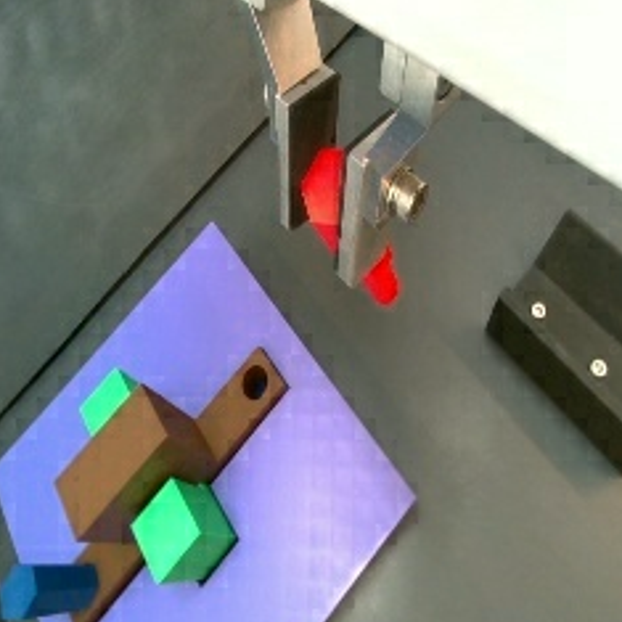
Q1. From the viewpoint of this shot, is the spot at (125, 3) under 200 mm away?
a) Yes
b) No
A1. b)

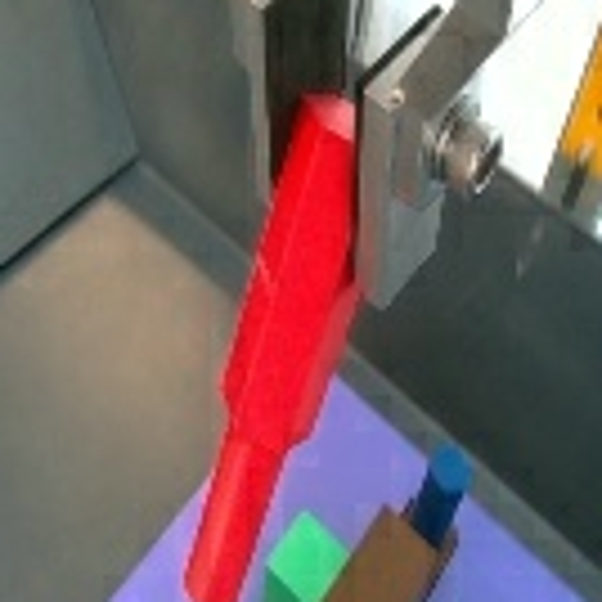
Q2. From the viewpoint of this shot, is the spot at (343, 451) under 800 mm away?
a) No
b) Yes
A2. b)

